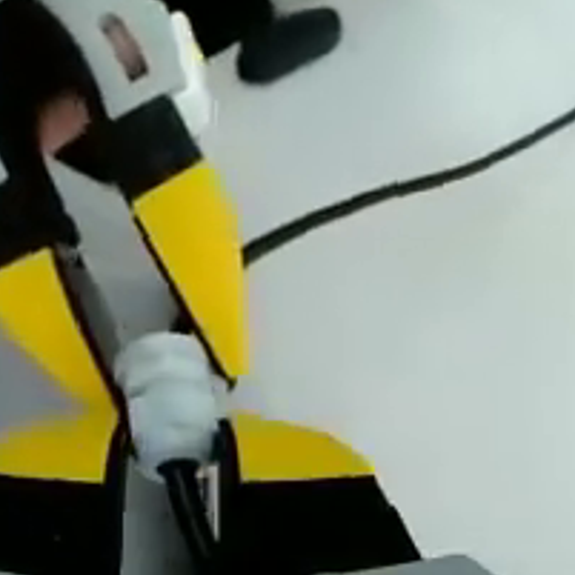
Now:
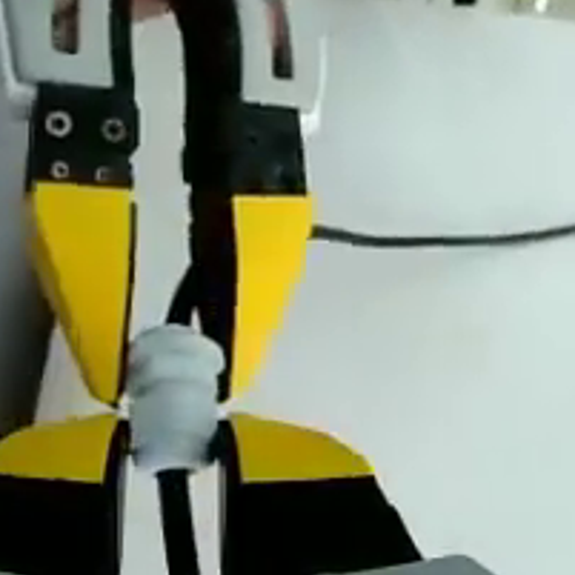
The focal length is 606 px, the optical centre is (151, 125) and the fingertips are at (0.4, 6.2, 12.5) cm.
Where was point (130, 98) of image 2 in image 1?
[38, 175]
